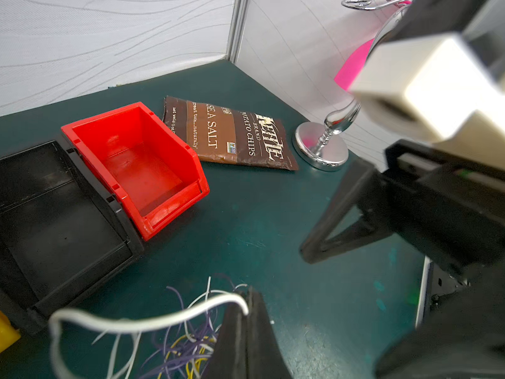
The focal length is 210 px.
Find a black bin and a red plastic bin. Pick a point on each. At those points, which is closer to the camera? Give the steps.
Black bin: at (44, 233), depth: about 27.4 cm
Red plastic bin: at (141, 161), depth: about 37.4 cm
Comparison: 27.4 < 37.4
Closer: black bin
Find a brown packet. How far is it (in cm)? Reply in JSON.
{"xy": [234, 137], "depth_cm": 44.4}
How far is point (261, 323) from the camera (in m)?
0.07
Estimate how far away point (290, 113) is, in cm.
61.8
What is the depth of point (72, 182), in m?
0.32
